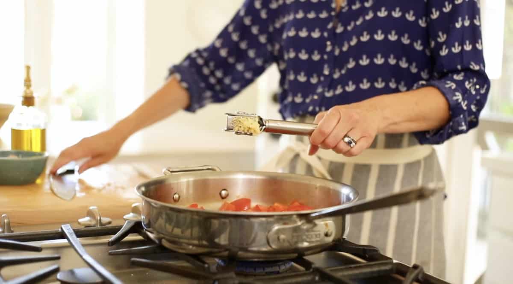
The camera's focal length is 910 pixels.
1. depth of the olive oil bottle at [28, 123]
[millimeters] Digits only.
1783
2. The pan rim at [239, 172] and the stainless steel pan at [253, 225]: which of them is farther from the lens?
pan rim
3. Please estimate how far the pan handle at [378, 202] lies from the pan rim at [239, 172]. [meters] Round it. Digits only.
0.36
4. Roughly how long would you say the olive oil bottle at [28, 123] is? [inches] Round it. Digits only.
9
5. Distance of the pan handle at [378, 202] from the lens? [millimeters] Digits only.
1038
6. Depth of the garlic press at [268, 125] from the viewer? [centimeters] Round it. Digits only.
127
